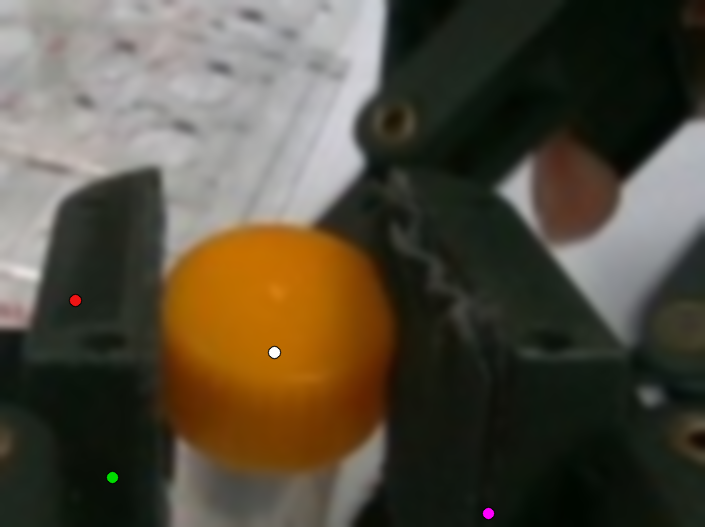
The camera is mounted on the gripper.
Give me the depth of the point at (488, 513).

7.8 centimetres.

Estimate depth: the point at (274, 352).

8.4 centimetres.

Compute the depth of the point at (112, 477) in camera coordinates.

7.4 centimetres.

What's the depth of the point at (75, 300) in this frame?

7.8 centimetres.

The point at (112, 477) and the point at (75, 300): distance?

1.3 centimetres.

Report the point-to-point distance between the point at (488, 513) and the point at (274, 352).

1.9 centimetres.

